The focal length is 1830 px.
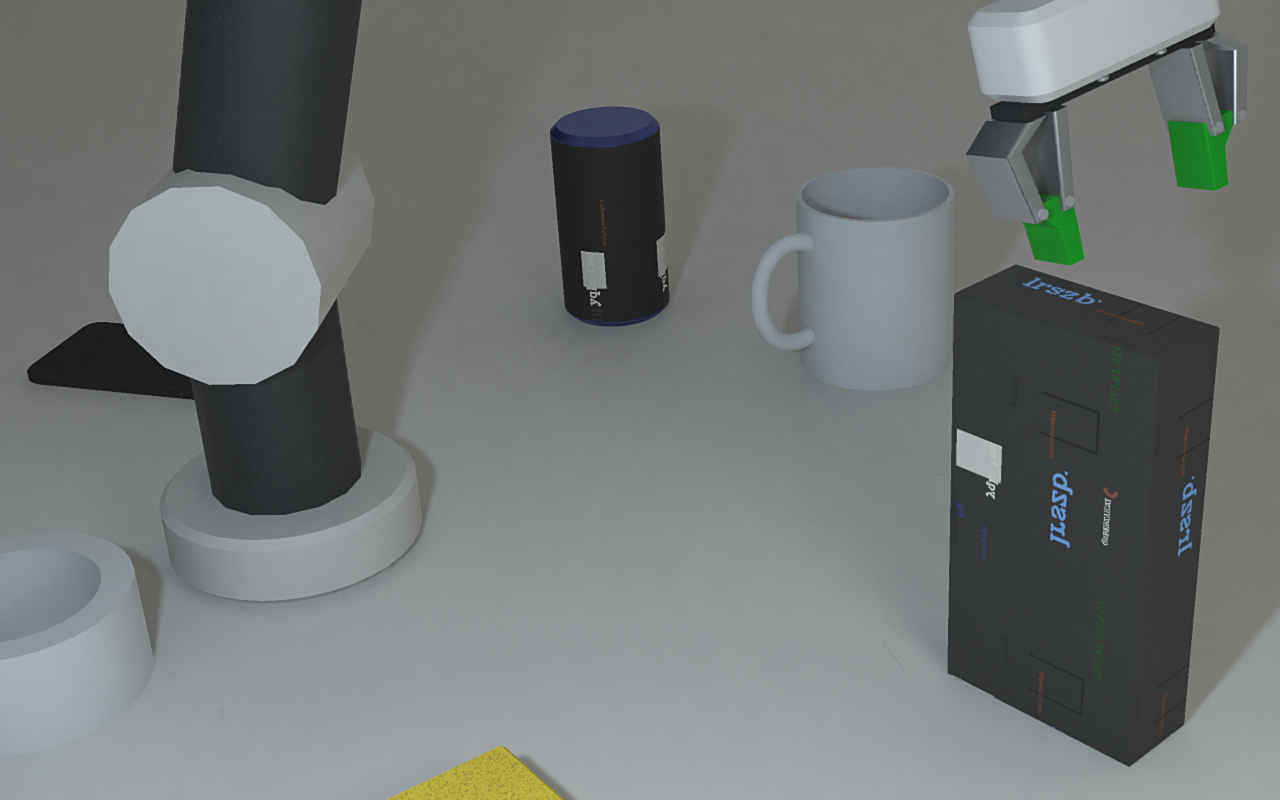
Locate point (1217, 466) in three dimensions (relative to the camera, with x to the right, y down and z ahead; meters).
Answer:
(0.293, 0.034, 0.928)

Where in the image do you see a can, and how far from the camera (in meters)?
(610,215), 1.089 meters

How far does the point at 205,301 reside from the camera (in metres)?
0.805

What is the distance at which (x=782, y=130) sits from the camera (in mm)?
1440

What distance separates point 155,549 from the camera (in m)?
0.918

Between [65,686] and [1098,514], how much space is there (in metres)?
0.428

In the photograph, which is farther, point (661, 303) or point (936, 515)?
point (661, 303)

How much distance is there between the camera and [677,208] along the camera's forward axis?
1.301m

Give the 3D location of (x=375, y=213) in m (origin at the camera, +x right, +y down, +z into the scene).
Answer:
(-0.192, -0.136, 1.329)

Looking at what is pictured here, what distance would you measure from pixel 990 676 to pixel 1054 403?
0.139 m

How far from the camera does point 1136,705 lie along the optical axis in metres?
0.708

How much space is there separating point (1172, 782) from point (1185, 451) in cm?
13.6

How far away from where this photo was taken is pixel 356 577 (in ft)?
2.855

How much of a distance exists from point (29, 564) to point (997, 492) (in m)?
0.436

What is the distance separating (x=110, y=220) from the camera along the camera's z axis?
4.428 feet

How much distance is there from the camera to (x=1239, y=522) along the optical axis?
87.9 centimetres

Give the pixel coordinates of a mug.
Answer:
(868, 278)

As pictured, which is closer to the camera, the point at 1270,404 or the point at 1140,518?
the point at 1140,518
